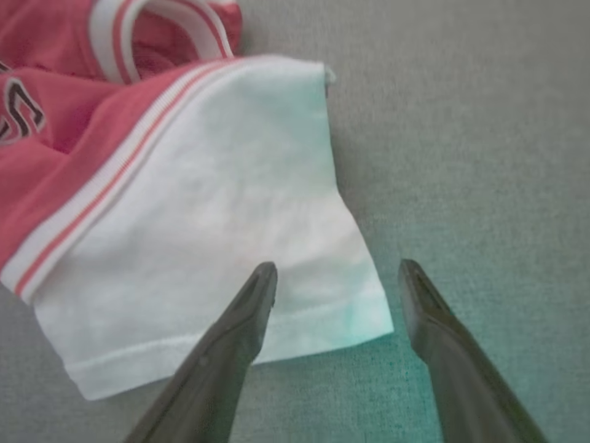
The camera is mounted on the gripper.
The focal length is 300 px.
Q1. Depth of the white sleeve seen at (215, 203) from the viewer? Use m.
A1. about 0.12 m

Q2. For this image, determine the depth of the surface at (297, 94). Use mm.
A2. about 117 mm

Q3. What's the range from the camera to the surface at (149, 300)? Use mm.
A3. about 124 mm

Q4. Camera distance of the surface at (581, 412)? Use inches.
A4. about 4 in

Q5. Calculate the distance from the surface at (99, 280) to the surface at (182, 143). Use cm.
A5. about 6 cm

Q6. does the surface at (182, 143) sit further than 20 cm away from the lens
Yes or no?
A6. no

